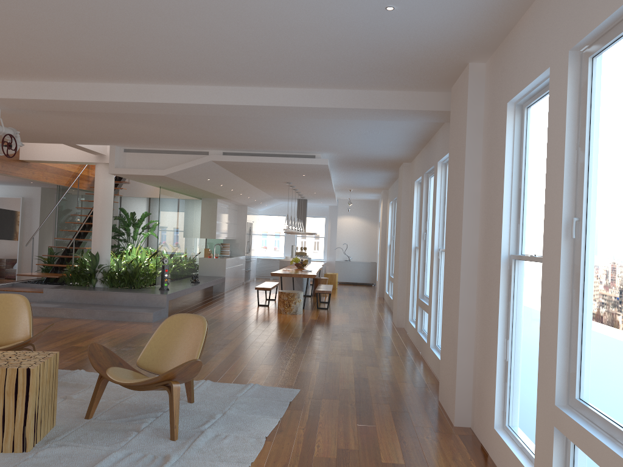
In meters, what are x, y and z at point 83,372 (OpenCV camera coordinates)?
(-2.19, 1.34, 5.19)

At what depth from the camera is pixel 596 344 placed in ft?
7.60

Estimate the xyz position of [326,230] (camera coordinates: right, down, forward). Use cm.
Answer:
(50, -11, 1812)

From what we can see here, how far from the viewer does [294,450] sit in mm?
3516

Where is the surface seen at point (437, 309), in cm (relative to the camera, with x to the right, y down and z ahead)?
(143, 87, 613)

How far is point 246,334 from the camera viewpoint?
24.9ft

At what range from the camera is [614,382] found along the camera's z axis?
84.7 inches

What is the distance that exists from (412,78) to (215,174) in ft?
18.2

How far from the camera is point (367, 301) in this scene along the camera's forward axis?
41.1 feet

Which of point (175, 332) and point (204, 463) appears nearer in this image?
point (204, 463)

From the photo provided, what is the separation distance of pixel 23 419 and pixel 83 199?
9836mm

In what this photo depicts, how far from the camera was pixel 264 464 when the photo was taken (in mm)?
3290

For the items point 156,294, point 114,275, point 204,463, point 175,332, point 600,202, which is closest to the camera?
point 600,202

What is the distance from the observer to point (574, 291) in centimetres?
252

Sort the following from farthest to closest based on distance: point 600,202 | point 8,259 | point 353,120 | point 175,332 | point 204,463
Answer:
1. point 8,259
2. point 353,120
3. point 175,332
4. point 204,463
5. point 600,202

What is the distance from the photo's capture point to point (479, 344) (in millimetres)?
3966

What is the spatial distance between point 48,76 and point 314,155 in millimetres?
4183

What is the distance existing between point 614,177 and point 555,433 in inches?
47.9

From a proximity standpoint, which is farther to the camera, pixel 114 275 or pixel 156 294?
pixel 114 275

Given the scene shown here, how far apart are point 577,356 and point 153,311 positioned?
705 centimetres

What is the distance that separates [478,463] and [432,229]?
328 centimetres

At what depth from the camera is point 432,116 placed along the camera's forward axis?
523 centimetres

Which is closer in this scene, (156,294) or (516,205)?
(516,205)
